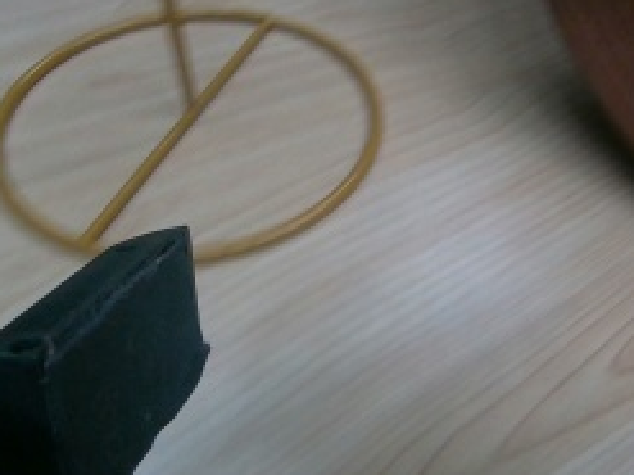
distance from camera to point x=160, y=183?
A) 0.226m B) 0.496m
A
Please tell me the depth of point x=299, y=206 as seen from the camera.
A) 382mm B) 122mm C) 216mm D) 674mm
C
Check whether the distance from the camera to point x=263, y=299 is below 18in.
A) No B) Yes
B
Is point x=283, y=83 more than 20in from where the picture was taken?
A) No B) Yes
A
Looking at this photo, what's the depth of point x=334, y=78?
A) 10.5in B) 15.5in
A
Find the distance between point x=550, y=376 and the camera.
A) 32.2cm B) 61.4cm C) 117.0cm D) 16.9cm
D
